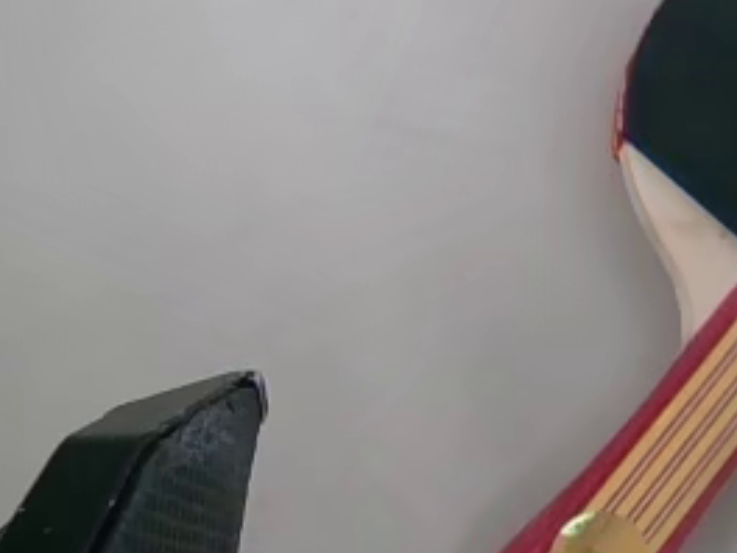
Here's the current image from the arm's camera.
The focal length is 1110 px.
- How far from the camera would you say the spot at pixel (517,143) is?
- 27 cm
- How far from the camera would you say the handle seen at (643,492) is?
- 22 cm
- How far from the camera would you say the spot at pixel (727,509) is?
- 24 cm
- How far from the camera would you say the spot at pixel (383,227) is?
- 26 cm
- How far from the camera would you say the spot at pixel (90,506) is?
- 7 cm
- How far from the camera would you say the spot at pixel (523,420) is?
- 24 cm
